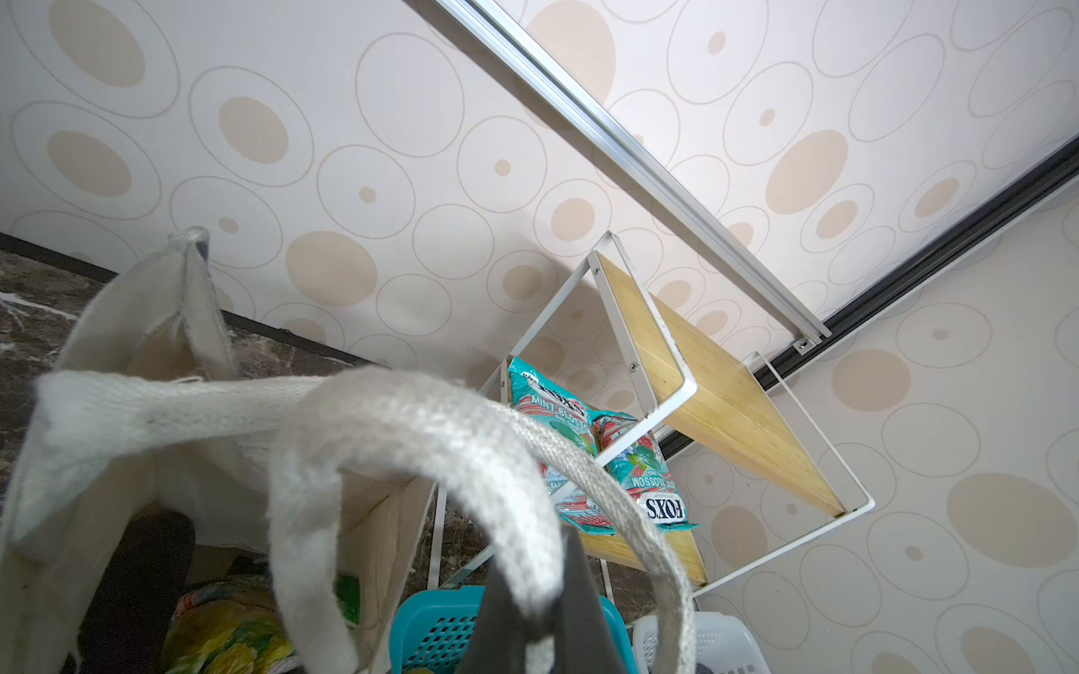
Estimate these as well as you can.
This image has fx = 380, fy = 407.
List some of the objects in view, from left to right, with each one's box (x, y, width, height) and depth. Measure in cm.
1. teal candy bag: [508, 358, 107, 177]; 40.7 cm
2. teal candy bag: [590, 411, 109, 120]; 45.9 cm

